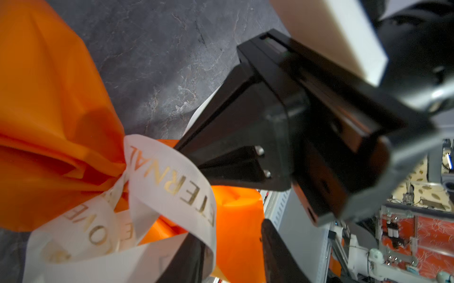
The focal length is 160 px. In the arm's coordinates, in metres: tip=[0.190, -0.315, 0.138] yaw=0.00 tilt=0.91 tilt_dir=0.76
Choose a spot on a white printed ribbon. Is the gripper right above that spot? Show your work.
White printed ribbon: at (82, 248)
Spot straight below the gripper: (154, 196)
Error right in the picture: about -0.062 m
Error up in the picture: about -0.001 m
Picture right, in the arm's axes = (cos(yaw), sin(yaw)) = (cos(0.00), sin(0.00)) = (1.000, 0.000)
Picture up, in the arm's axes = (-sin(yaw), cos(yaw)) = (0.000, 1.000)
Move = error right * picture right + error up * picture up = -0.062 * (1.000, 0.000) + (-0.001) * (0.000, 1.000) = (-0.062, -0.001) m
Goal = tip + move = (0.190, -0.315) + (-0.062, -0.001) = (0.128, -0.316) m
Distance to move = sqrt((-0.062)^2 + (-0.001)^2) = 0.062 m
Lined up (within 0.02 m)? 0.062 >= 0.02, so no
